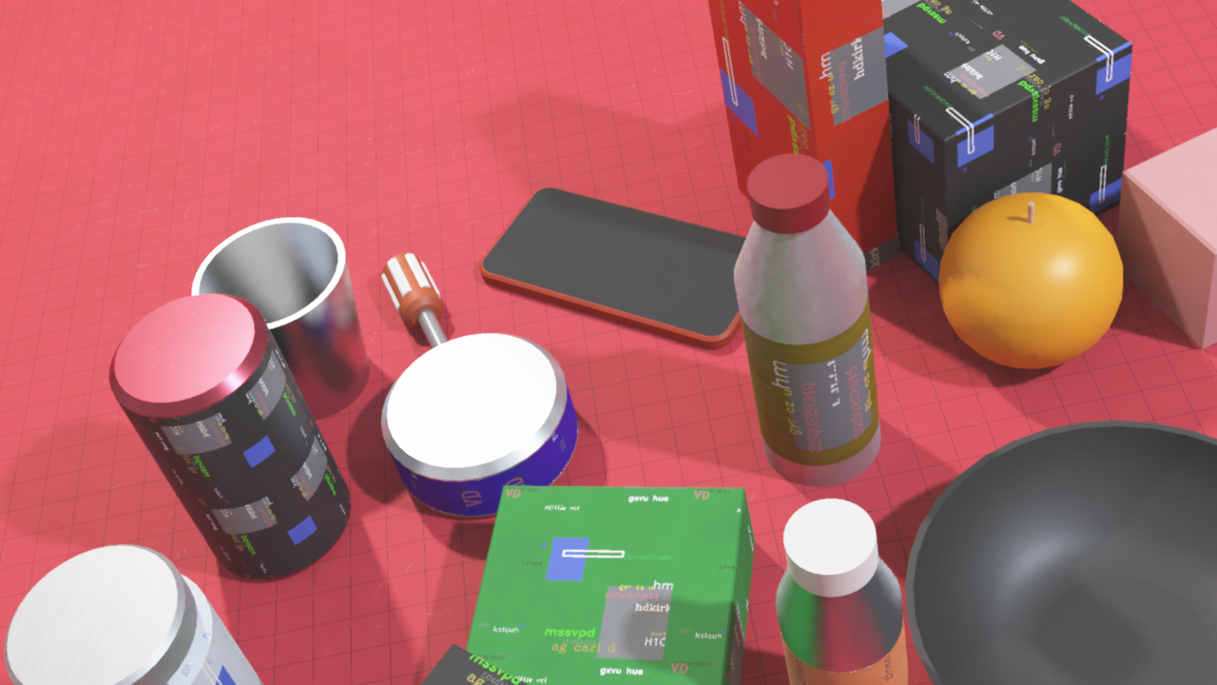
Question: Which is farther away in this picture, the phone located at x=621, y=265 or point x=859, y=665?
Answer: phone located at x=621, y=265

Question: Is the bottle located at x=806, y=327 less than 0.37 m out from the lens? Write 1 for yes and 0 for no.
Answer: 0

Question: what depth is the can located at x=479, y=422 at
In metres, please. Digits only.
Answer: 0.704

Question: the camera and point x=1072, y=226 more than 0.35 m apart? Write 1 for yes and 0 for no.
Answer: 1

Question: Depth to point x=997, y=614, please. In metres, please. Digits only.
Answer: 0.626

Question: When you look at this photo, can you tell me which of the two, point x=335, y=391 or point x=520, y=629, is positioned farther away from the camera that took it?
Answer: point x=335, y=391

